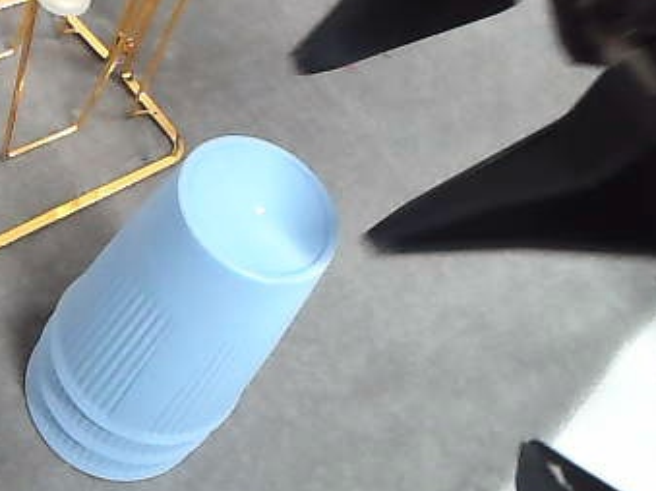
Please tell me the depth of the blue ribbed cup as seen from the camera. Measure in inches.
Roughly 12 inches.

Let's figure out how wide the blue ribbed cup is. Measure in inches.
Roughly 3 inches.

